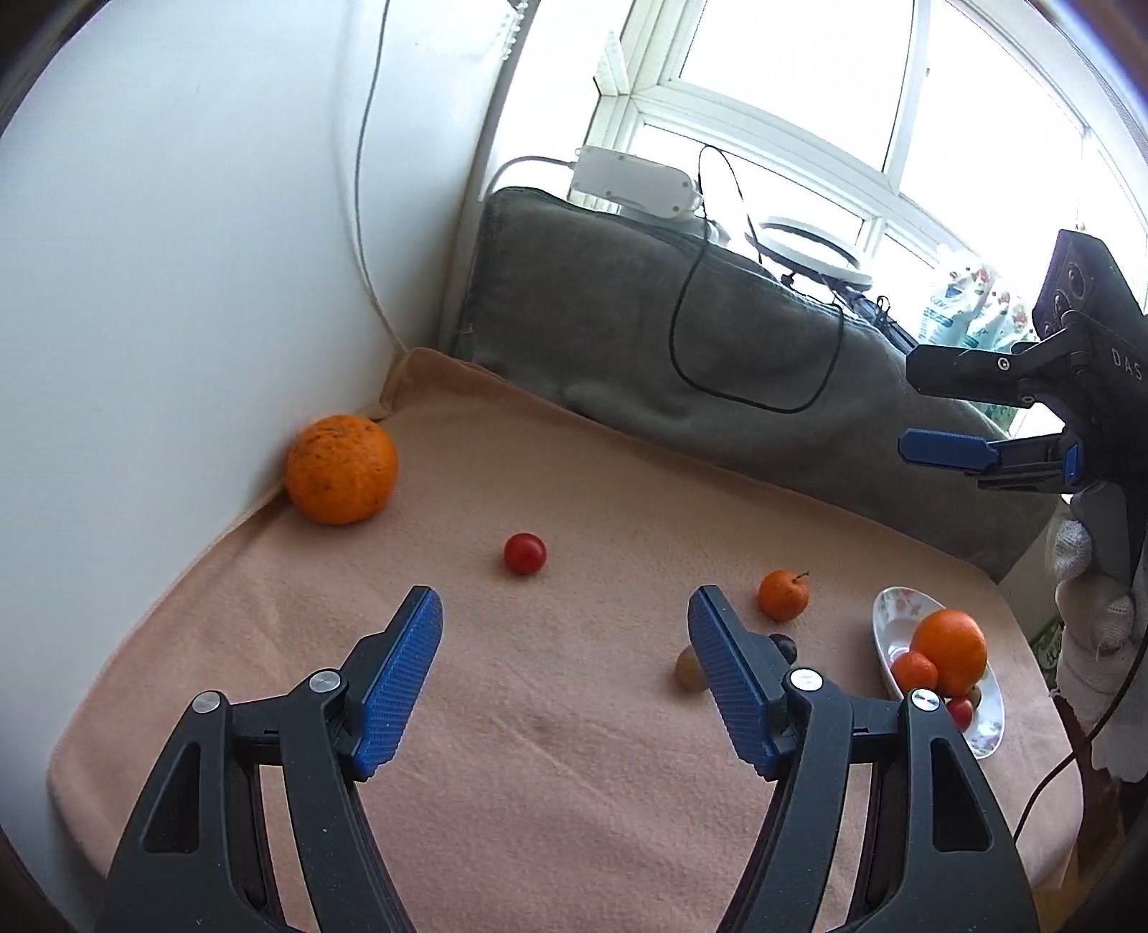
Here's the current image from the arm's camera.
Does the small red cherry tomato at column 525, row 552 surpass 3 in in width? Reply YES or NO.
NO
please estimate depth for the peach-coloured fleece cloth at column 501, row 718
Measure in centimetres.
17.6 cm
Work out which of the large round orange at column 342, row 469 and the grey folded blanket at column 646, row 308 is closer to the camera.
the large round orange
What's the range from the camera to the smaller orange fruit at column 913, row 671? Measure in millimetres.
211 mm
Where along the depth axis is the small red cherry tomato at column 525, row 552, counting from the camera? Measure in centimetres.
25.0 cm
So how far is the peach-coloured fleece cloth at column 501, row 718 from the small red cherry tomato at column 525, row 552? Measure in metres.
0.098 m
